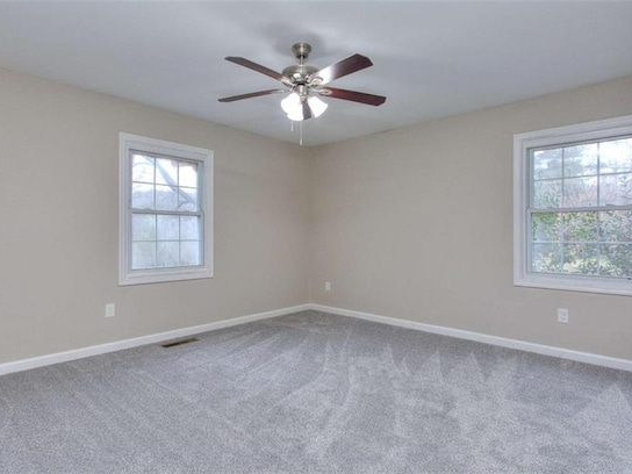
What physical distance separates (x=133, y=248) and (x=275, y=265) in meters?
1.92

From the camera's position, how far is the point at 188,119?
4.27 meters

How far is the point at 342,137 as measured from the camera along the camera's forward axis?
16.9 feet

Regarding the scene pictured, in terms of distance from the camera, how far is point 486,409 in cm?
245

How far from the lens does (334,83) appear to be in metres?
3.38

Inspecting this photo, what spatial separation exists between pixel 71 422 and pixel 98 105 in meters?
2.75

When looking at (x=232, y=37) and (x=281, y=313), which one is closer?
(x=232, y=37)

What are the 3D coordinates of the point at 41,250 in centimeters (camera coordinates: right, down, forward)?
(-234, 11, 325)

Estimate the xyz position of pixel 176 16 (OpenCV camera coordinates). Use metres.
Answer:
(-0.87, -1.37, 2.36)

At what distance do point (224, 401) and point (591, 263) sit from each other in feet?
10.9

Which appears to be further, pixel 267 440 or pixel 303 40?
pixel 303 40

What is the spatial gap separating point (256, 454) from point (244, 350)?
1752 mm

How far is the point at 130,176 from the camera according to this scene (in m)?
3.85

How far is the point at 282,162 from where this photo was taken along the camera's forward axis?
5351 mm

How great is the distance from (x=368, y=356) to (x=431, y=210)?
1.85m

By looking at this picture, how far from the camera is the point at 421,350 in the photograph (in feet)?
12.0

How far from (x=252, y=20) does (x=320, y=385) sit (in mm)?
2552

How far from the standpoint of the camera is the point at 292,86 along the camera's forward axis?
8.87ft

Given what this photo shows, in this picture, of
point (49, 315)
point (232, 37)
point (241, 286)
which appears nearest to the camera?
point (232, 37)

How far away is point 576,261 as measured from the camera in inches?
137

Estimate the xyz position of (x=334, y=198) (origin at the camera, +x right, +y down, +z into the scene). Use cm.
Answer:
(26, -55, 540)

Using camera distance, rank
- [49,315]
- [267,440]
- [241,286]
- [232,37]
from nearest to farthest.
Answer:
[267,440]
[232,37]
[49,315]
[241,286]

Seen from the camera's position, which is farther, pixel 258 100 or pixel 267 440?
pixel 258 100
